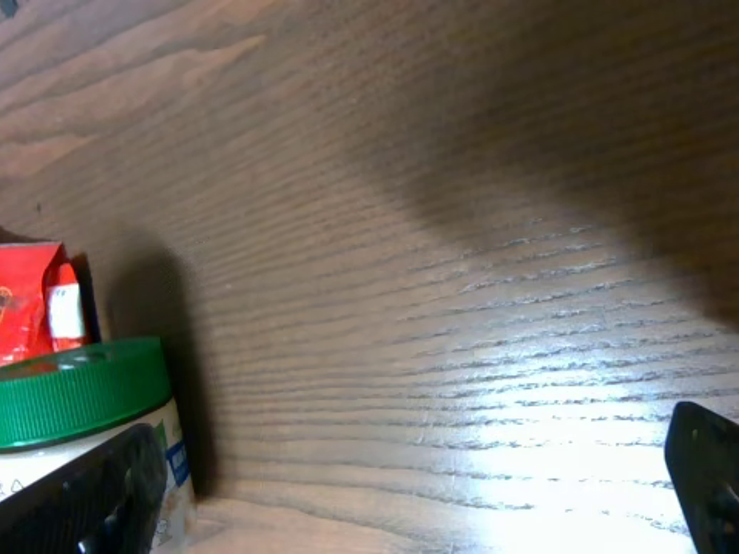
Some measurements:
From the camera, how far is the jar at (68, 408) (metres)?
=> Its depth is about 0.176 metres.
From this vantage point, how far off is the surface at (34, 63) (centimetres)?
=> Maybe 23.8 centimetres.
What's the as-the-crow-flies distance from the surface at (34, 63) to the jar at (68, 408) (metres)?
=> The distance is about 0.165 metres.
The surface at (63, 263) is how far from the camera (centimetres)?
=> Looks like 24.5 centimetres.
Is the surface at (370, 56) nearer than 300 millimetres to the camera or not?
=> Yes.
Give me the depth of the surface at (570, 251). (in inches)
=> Somewhere near 5.1 inches.
